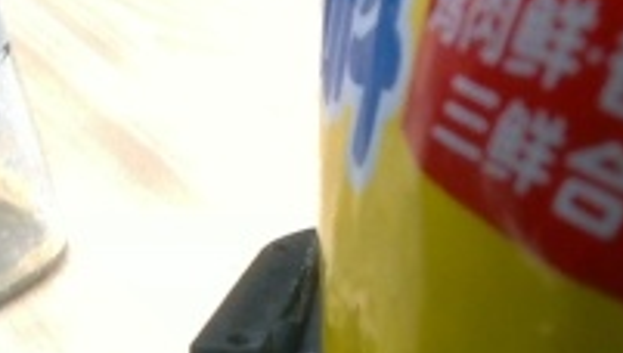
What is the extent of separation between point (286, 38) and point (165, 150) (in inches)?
4.26

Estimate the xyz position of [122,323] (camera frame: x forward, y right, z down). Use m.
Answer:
(0.199, -0.051, 0.041)

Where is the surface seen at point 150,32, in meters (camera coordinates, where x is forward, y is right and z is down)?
(0.361, -0.077, -0.070)

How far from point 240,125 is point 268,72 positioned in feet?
0.157

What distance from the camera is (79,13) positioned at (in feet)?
1.251

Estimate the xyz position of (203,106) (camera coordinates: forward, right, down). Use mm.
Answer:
(297, -43, -28)

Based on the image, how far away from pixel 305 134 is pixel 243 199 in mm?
46

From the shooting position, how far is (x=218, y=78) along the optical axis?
1.042ft

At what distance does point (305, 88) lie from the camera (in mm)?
309

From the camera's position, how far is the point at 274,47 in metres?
0.343

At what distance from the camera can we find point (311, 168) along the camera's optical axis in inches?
10.13

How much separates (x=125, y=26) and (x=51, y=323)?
0.670 feet

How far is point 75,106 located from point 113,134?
30 mm

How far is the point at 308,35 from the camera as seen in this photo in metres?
0.356

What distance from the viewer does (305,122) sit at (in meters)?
0.285

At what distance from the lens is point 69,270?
21.8 cm

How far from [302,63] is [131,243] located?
137 millimetres

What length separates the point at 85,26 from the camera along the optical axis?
14.52 inches
